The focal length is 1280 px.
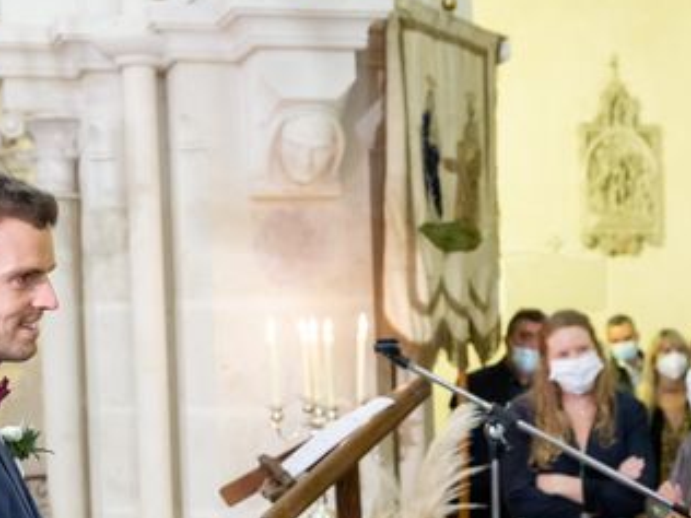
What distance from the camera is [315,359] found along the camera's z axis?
4268 millimetres

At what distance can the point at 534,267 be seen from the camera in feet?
35.3

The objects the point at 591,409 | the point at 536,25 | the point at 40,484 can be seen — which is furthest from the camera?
the point at 536,25

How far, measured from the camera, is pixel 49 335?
16.6 feet

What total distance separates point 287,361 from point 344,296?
0.31 metres

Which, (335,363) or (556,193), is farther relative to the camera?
(556,193)

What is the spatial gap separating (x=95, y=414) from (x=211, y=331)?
0.73m

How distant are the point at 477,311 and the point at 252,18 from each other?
138 cm

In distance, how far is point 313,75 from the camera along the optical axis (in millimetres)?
4233

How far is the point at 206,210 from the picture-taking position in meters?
4.48

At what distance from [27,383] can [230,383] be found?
4759 millimetres

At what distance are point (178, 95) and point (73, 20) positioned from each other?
49 cm

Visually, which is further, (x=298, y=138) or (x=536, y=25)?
(x=536, y=25)

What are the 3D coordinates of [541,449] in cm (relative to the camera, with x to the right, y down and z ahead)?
(62, 60, 402)

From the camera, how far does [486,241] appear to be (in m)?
4.90

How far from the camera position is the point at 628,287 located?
1101cm

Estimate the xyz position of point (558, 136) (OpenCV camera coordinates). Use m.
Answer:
(1.84, -1.05, 11.02)

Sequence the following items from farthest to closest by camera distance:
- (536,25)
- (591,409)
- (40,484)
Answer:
(536,25) > (40,484) > (591,409)

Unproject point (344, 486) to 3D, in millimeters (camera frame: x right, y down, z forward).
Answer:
(-3, 531, 2975)

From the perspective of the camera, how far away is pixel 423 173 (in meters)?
4.41

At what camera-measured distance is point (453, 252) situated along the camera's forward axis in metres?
4.53

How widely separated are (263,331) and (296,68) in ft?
2.98

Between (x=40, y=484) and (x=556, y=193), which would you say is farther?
(x=556, y=193)
